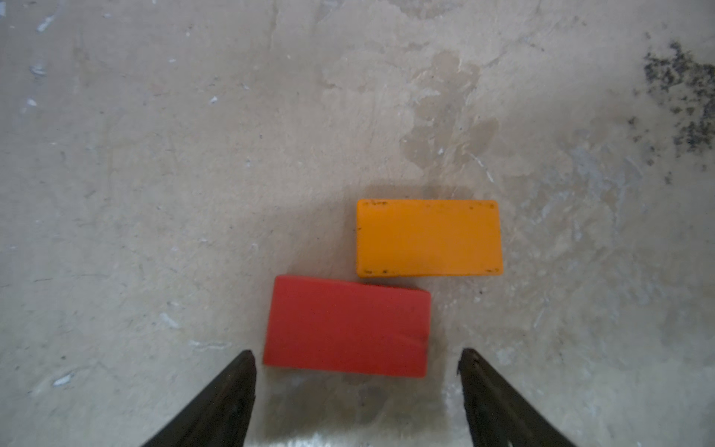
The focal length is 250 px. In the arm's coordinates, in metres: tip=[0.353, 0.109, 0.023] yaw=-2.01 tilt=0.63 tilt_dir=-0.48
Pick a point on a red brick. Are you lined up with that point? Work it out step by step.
Red brick: pixel (346, 327)
Going straight down, the gripper lands at: (353, 365)
Error right in the picture ≈ -0.003 m
Error up in the picture ≈ 0.013 m
Picture right, in the arm's axes = (cos(yaw), sin(yaw)) = (cos(-2.01), sin(-2.01)) = (-0.425, -0.905)
Picture up, in the arm's axes = (-sin(yaw), cos(yaw)) = (0.905, -0.425)
Move = error right * picture right + error up * picture up = -0.003 * (-0.425, -0.905) + 0.013 * (0.905, -0.425) = (0.013, -0.003) m
Goal = tip + move = (0.353, 0.109) + (0.013, -0.003) = (0.366, 0.106) m
Length of the move = sqrt(0.013^2 + (-0.003)^2) = 0.013 m
Lined up (within 0.02 m)? 0.013 < 0.02, so yes
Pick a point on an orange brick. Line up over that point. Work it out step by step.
Orange brick: pixel (428, 237)
Going straight down, the gripper lands at: (353, 365)
Error right in the picture ≈ 0.030 m
Error up in the picture ≈ 0.045 m
Picture right, in the arm's axes = (cos(yaw), sin(yaw)) = (cos(-2.01), sin(-2.01)) = (-0.425, -0.905)
Picture up, in the arm's axes = (-sin(yaw), cos(yaw)) = (0.905, -0.425)
Move = error right * picture right + error up * picture up = 0.030 * (-0.425, -0.905) + 0.045 * (0.905, -0.425) = (0.028, -0.046) m
Goal = tip + move = (0.353, 0.109) + (0.028, -0.046) = (0.381, 0.063) m
Length of the move = sqrt(0.028^2 + (-0.046)^2) = 0.054 m
Lined up to begin with (within 0.02 m)? 0.054 >= 0.02, so no
